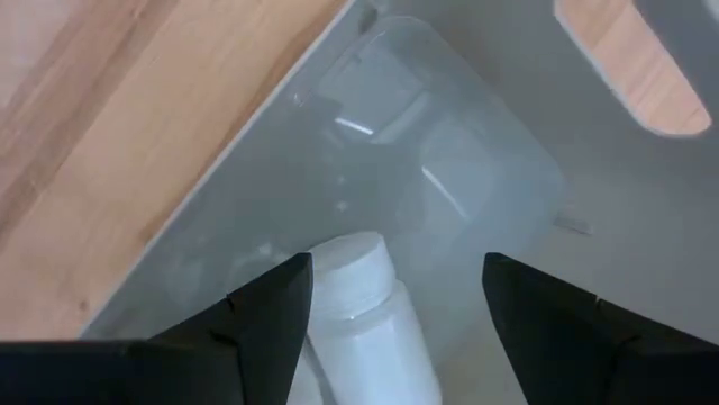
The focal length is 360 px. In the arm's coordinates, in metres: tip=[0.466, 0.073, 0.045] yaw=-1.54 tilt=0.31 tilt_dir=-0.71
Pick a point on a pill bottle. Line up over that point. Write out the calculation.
Pill bottle: pixel (365, 304)
Where the gripper would land: (383, 252)
Gap right in the image ≈ -0.007 m
Gap up in the image ≈ -0.016 m
Image right, in the arm's axes = (cos(yaw), sin(yaw)) = (cos(-1.54), sin(-1.54)) = (0.031, -1.000)
Image up, in the arm's axes = (-sin(yaw), cos(yaw)) = (1.000, 0.031)
Move = gap right · image right + gap up · image up = -0.007 · (0.031, -1.000) + (-0.016) · (1.000, 0.031) = (-0.016, 0.007) m
Target = tip + move = (0.466, 0.073) + (-0.016, 0.007) = (0.450, 0.080) m
Length of the move = √((-0.016)² + 0.007²) = 0.017 m
Lined up before moving (within 0.02 m)? 0.017 < 0.02, so yes
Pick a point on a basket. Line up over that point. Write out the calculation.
Basket: pixel (449, 159)
Where the gripper would land: (383, 252)
Gap right in the image ≈ 0.035 m
Gap up in the image ≈ 0.031 m
Image right, in the arm's axes = (cos(yaw), sin(yaw)) = (cos(-1.54), sin(-1.54)) = (0.031, -1.000)
Image up, in the arm's axes = (-sin(yaw), cos(yaw)) = (1.000, 0.031)
Move = gap right · image right + gap up · image up = 0.035 · (0.031, -1.000) + 0.031 · (1.000, 0.031) = (0.032, -0.034) m
Target = tip + move = (0.466, 0.073) + (0.032, -0.034) = (0.498, 0.039) m
Length of the move = √(0.032² + (-0.034)²) = 0.047 m
Lined up before moving (within 0.02 m)? 0.047 ≥ 0.02, so no
